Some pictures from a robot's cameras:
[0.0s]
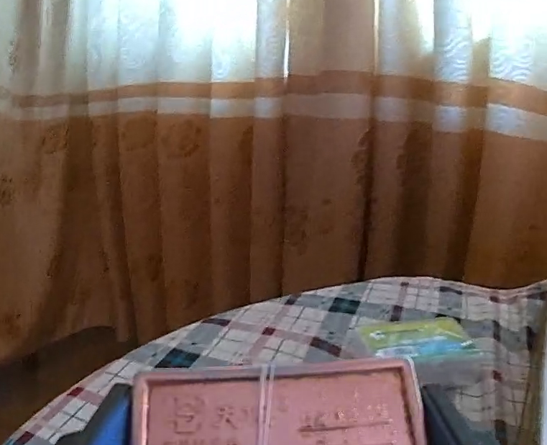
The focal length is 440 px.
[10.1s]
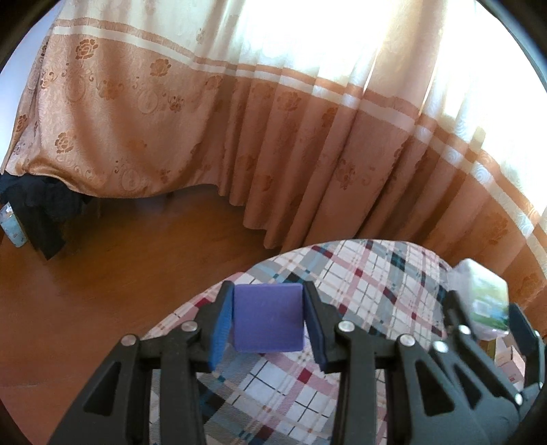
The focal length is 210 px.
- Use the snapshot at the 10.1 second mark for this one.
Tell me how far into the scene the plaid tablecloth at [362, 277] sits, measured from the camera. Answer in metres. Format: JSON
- {"answer_m": 0.175}
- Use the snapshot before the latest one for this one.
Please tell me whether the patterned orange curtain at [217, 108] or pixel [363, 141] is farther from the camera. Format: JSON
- {"answer": "patterned orange curtain at [217, 108]"}
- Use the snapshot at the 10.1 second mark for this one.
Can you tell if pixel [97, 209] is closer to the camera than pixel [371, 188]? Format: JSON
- {"answer": false}
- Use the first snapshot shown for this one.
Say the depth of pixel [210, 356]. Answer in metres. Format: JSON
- {"answer_m": 0.270}
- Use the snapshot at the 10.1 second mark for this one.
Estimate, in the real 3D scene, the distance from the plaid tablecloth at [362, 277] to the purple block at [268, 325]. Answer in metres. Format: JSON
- {"answer_m": 0.114}
